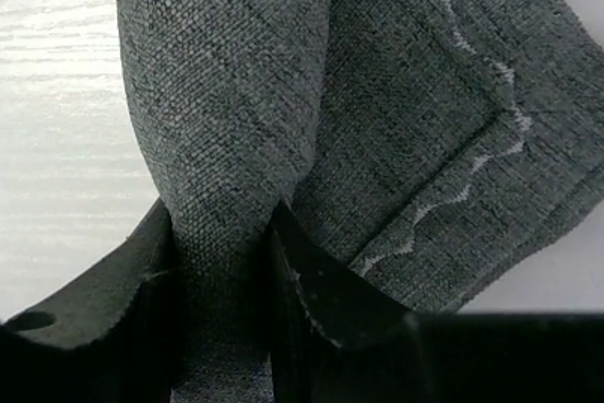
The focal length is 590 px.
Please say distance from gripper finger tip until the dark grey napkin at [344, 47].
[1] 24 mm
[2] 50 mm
[2]
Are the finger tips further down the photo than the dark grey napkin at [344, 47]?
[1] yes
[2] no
[1]
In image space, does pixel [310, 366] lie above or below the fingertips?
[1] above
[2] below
[2]
